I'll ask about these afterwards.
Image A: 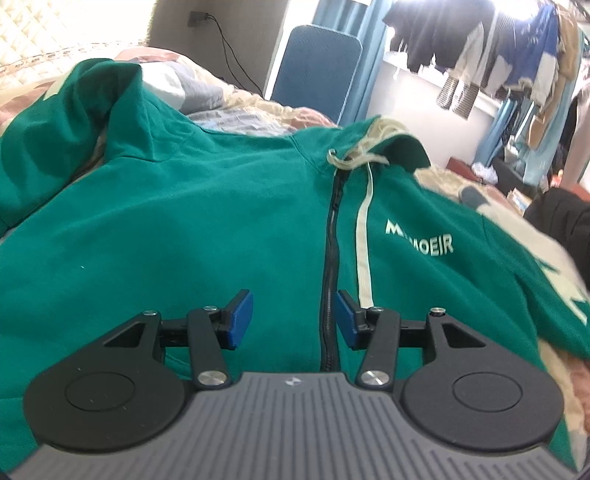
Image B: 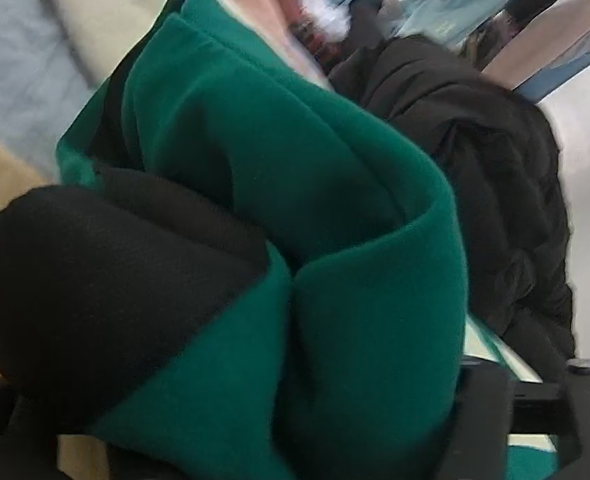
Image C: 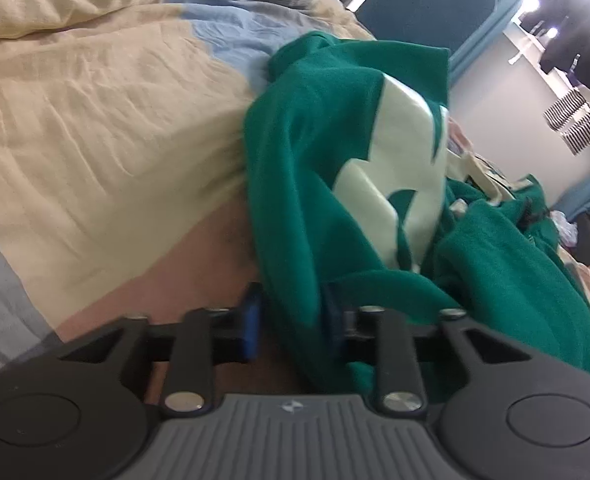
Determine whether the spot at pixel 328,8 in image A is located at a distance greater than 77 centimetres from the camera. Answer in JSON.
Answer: {"result": true}
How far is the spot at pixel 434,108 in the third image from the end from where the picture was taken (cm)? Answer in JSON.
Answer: {"result_cm": 201.7}
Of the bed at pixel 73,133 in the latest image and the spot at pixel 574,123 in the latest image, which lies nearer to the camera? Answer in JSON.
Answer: {"result": "bed at pixel 73,133 in the latest image"}
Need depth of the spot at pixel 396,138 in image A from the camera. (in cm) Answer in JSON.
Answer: {"result_cm": 49.0}
